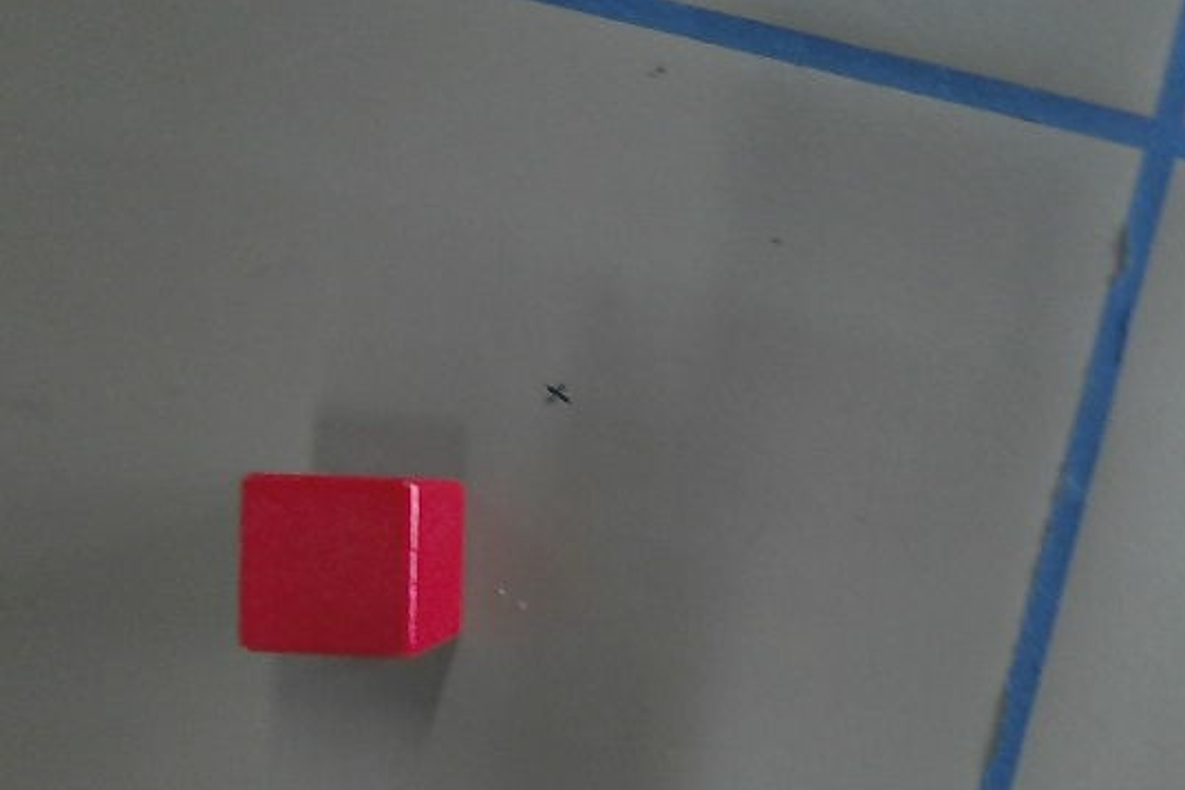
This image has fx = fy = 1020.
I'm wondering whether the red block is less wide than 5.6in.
yes
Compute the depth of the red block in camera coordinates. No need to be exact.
Depth: 11in.
